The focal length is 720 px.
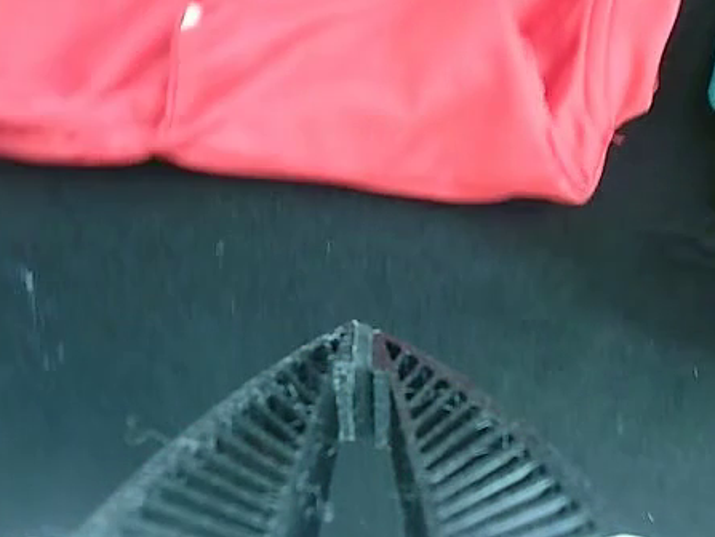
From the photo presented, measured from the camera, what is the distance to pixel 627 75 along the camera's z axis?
24.1 centimetres

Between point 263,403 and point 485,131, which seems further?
point 485,131

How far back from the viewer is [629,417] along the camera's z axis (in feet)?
0.933

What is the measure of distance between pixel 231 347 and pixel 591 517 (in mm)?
209

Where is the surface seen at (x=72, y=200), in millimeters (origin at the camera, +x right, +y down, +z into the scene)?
(-104, -25, 271)

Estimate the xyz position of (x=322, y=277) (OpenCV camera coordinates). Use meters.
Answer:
(-0.013, 0.003, 0.275)

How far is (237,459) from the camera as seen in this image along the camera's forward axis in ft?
0.313

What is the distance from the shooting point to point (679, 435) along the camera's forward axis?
286 mm

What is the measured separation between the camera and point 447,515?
85 millimetres

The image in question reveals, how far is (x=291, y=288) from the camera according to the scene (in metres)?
0.276

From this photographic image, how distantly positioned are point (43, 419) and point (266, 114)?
0.471ft

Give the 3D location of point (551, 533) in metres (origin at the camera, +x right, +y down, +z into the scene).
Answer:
(0.022, 0.030, 0.083)

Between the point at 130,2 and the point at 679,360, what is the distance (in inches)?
9.60

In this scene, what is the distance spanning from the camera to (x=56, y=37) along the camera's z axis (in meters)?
0.258

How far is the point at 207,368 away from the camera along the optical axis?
0.923 ft

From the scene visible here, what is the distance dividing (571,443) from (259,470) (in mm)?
219

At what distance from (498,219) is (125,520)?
20.7cm

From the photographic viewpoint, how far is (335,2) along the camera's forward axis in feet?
0.836

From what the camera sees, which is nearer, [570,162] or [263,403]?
[263,403]

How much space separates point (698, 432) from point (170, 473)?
0.827ft
